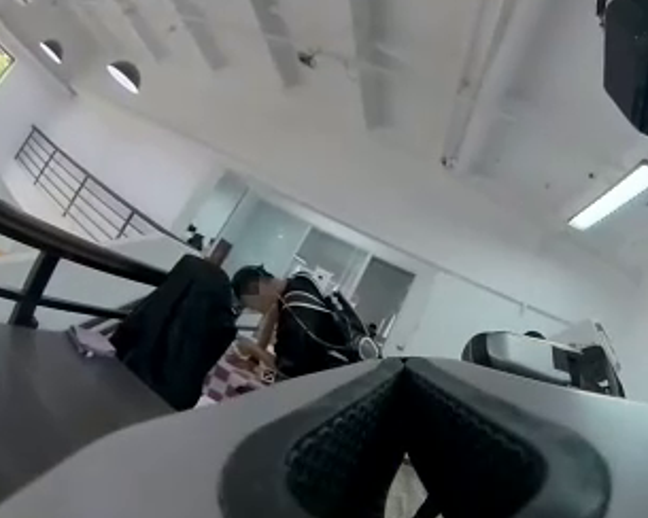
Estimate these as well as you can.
Need depth of point (188, 446) from the camera.
Options: 2.8 inches | 5.0 inches | 8.7 inches
2.8 inches
Need depth of point (275, 472) from the camera.
Options: 5.4 inches | 0.6 inches | 1.2 inches | 2.5 inches
2.5 inches
Need depth of point (476, 444) from the camera.
Options: 2.9 inches | 1.4 inches
2.9 inches
Need depth of point (593, 332) from the camera.
Options: 14.3 inches | 22.0 inches | 33.8 inches | 9.3 inches
9.3 inches
Need depth of point (394, 378) from the camera.
Options: 7.5 inches | 2.1 inches | 4.0 inches
4.0 inches
Need depth of point (479, 342) from the camera.
Options: 2.3 inches | 8.1 inches | 5.3 inches | 3.5 inches
8.1 inches
